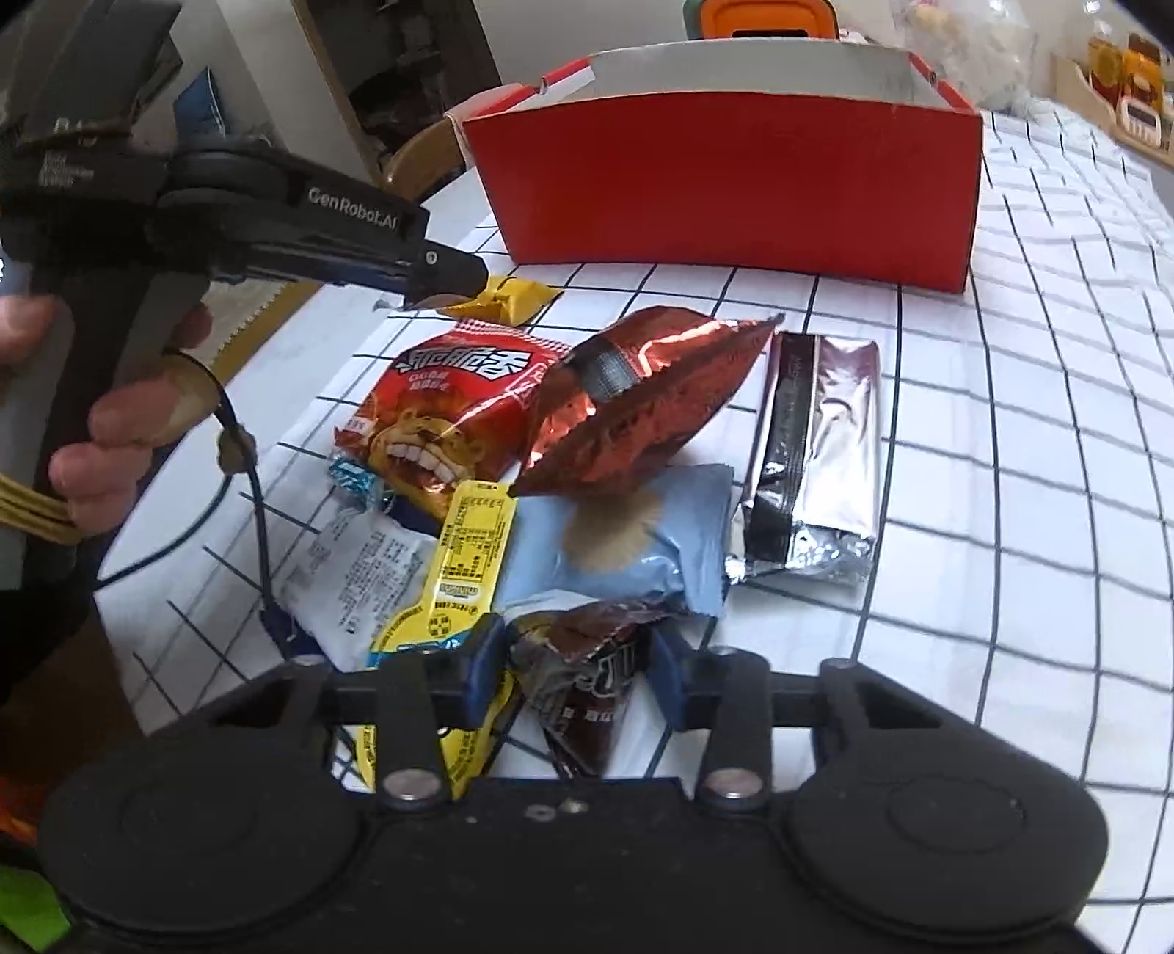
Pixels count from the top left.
Question: Trimming the image upward from its lower edge, which of the black snack packet near (577, 660) or the dark brown wrapper near (613, 412) is the first to be trimmed off?
Answer: the black snack packet

Question: If the screen darkens row by row starting at the top, which of the black snack packet near (577, 660) or the dark brown wrapper near (613, 412) goes dark first?
Answer: the dark brown wrapper

Question: To keep a napkin apart from the red box near (825, 157), which side of the photo, right or left, should it be placed on?
Answer: left

